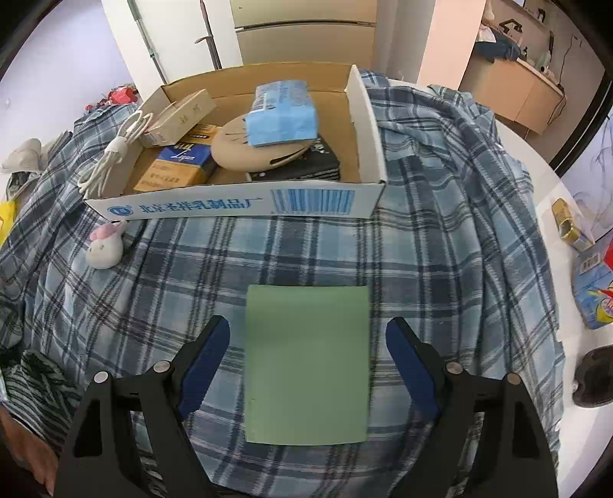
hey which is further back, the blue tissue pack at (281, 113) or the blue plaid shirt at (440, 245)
blue plaid shirt
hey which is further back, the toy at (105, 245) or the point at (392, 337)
toy at (105, 245)
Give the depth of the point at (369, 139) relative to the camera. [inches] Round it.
6
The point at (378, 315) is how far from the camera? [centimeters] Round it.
14
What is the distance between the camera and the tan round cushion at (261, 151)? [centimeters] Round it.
14
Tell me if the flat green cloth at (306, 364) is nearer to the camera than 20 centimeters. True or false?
True
